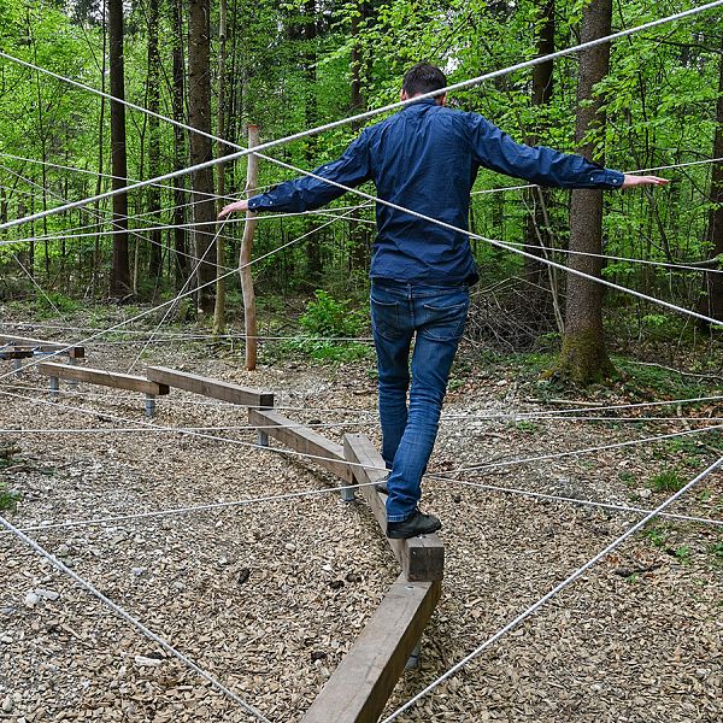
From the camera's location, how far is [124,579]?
2.97 m

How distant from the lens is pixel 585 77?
224 inches

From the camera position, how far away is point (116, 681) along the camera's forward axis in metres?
2.34

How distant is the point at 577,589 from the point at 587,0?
4.45 m

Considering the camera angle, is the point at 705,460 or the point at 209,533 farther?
the point at 705,460

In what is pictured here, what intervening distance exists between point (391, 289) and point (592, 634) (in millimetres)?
1623

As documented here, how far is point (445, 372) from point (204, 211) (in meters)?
7.69

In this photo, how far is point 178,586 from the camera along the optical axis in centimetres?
299

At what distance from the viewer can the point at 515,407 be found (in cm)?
561

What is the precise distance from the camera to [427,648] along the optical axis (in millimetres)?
2684

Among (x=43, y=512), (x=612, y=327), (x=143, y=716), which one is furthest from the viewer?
(x=612, y=327)

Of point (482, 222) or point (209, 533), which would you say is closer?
point (209, 533)

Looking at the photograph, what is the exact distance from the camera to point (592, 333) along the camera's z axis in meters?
5.82

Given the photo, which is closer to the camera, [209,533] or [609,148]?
[209,533]

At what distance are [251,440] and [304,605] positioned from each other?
247 cm

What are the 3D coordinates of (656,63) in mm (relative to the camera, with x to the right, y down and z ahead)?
(2875, -2910, 6949)

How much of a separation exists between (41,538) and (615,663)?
2439mm

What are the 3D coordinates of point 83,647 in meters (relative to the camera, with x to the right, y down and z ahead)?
(-0.97, 1.00, 2.48)

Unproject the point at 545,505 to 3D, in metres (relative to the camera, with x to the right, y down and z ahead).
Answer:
(1.04, 0.82, 4.04)

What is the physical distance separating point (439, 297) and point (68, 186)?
16.9 metres

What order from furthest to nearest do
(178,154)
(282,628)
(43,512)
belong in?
(178,154), (43,512), (282,628)

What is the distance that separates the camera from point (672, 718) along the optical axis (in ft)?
7.87

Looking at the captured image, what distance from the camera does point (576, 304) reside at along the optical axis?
19.2 ft
